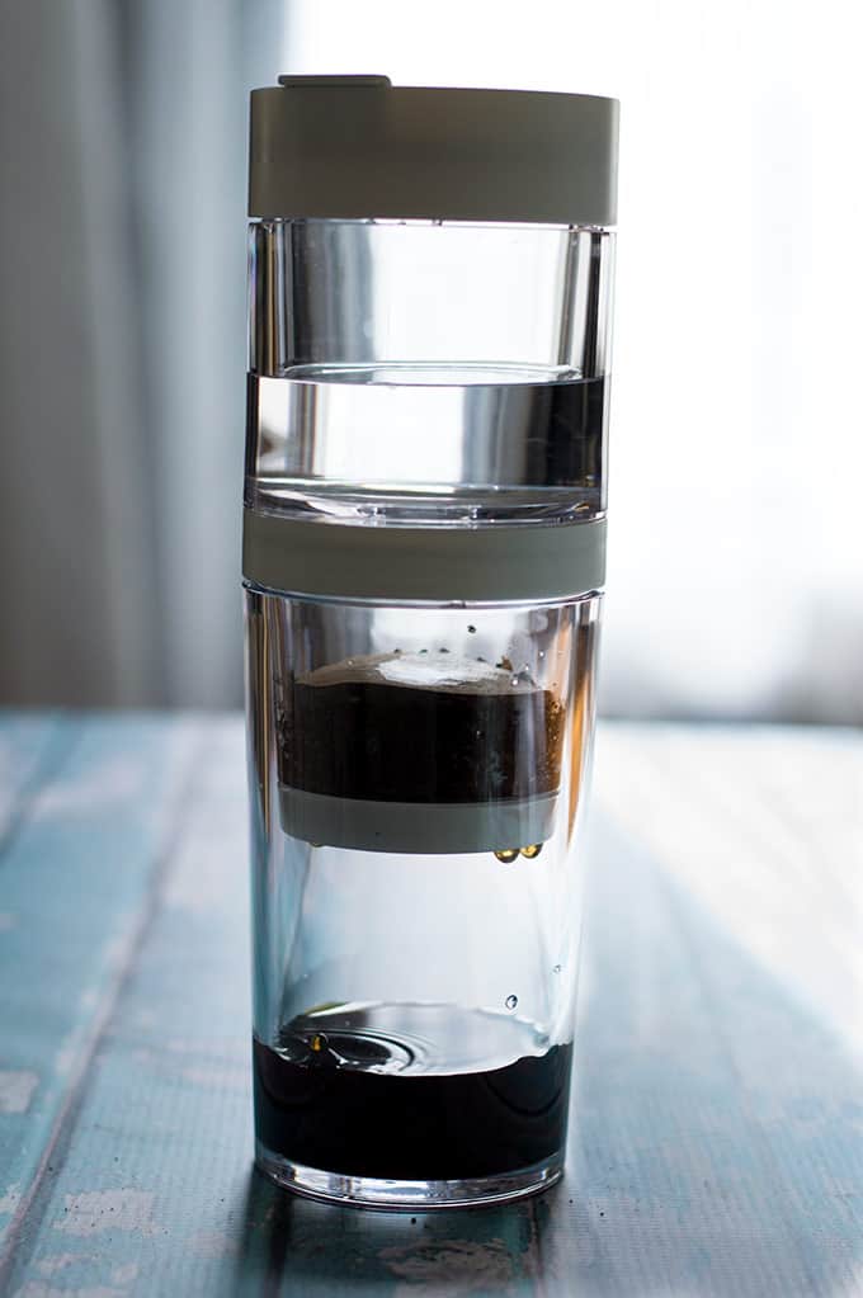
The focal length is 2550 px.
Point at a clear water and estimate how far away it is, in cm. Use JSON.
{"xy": [428, 444], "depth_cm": 53.2}
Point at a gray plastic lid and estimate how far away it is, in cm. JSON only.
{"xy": [432, 152], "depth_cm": 51.5}
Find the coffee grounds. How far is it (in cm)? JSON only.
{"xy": [419, 731], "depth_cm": 53.9}
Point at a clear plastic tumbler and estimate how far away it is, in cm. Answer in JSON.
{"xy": [423, 622], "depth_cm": 54.1}
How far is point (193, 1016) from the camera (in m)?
0.69
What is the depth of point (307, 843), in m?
0.56
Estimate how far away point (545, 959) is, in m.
0.57
